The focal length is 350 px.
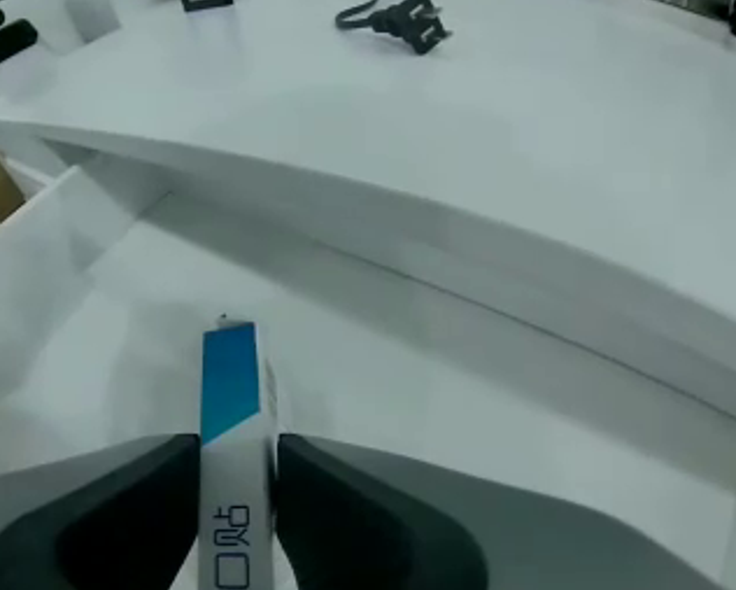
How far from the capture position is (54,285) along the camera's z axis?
0.699 feet

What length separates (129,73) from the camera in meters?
0.20

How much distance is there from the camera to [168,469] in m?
0.08

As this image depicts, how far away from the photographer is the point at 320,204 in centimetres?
11.3

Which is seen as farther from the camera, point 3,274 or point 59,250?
point 59,250

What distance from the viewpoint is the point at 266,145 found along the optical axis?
0.373ft

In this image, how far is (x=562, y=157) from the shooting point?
10.6 cm

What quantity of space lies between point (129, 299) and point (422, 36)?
25.7cm

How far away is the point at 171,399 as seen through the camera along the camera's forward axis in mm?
182

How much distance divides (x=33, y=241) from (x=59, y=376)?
11.3cm

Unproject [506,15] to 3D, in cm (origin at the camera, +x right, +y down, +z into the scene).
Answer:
(10.9, -18.3, 20.9)

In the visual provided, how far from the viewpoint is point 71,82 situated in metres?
0.22

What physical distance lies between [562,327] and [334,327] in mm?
131

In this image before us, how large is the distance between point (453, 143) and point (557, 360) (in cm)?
14.8

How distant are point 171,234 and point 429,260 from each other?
0.685 feet

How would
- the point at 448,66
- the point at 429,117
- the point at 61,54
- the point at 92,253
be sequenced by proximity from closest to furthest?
the point at 429,117 < the point at 448,66 < the point at 92,253 < the point at 61,54

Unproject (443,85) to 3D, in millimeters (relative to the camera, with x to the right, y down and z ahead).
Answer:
(36, -84, 138)

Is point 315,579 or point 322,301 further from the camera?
point 322,301

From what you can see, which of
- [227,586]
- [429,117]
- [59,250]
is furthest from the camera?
[59,250]

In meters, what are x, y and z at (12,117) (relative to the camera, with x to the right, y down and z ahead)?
(-0.317, -0.168, 0.190)

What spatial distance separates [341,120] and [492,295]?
0.456 ft

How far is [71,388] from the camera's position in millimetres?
177

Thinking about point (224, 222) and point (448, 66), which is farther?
point (224, 222)
